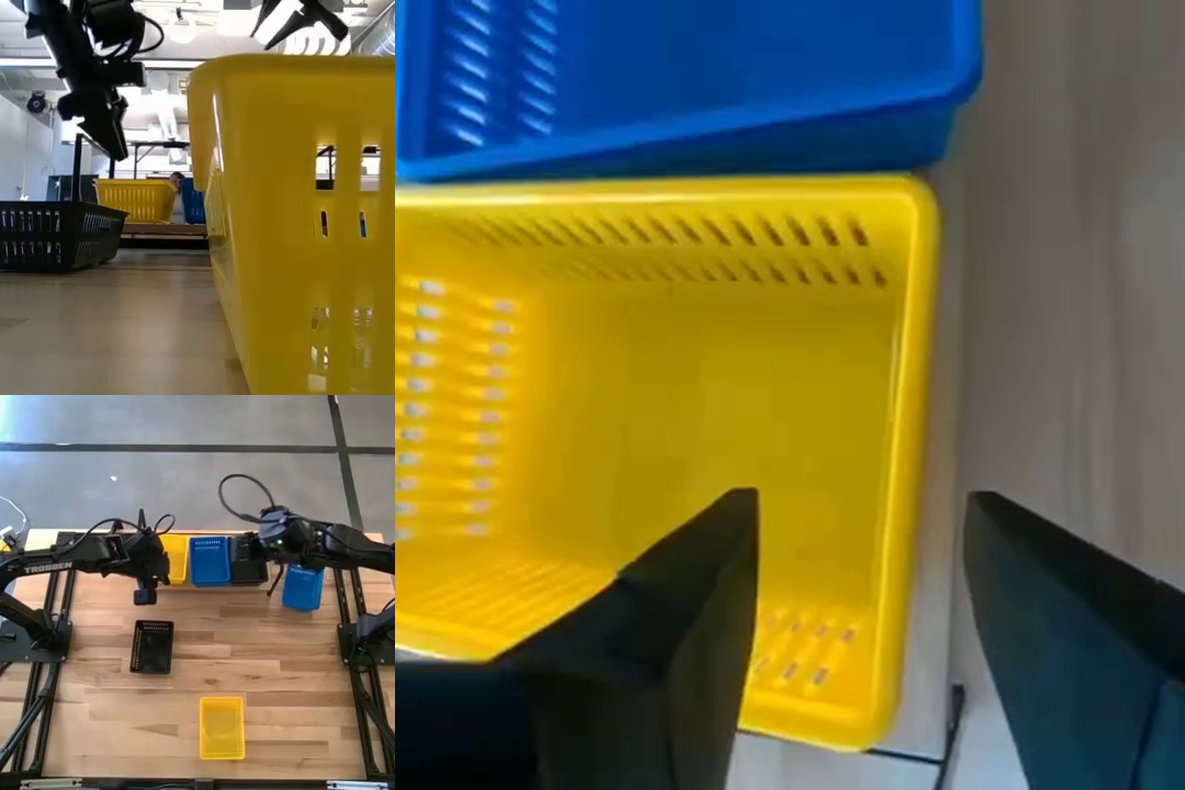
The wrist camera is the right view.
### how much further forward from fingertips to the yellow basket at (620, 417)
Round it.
Still 12 cm.

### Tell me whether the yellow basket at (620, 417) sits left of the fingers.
Yep.

